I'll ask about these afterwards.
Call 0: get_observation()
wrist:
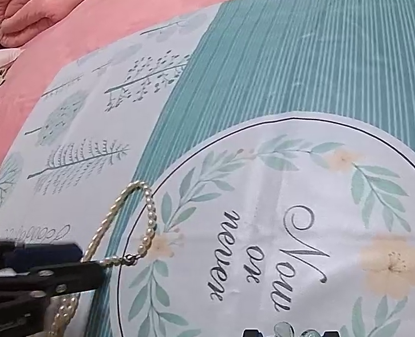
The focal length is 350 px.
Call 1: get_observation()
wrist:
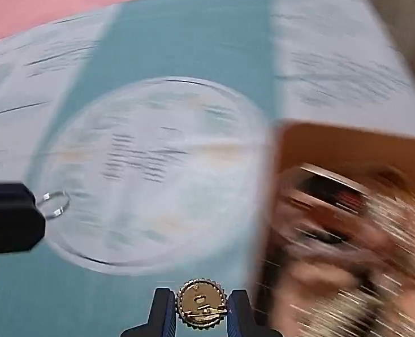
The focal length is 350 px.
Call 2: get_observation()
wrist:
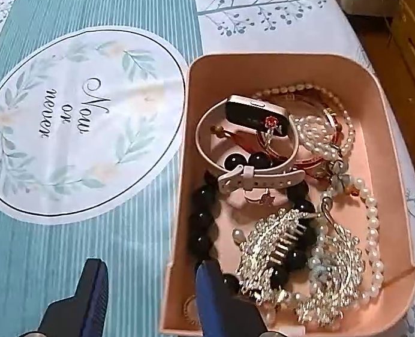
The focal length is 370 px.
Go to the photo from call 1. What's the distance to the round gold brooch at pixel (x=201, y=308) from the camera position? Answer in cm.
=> The depth at the round gold brooch at pixel (x=201, y=308) is 12.1 centimetres.
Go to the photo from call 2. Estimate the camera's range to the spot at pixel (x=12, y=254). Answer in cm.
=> The z-distance from the camera to the spot at pixel (x=12, y=254) is 23.9 centimetres.
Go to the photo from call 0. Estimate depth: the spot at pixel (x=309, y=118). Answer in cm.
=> From where the picture was taken, the spot at pixel (x=309, y=118) is about 22.4 centimetres away.
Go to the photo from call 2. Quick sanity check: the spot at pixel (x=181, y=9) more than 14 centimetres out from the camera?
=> Yep
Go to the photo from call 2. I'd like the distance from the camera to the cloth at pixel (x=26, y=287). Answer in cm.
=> The depth of the cloth at pixel (x=26, y=287) is 22.7 centimetres.
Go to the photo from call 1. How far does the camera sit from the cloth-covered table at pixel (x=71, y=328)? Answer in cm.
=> Seen from the camera, the cloth-covered table at pixel (x=71, y=328) lies at a depth of 20.2 centimetres.
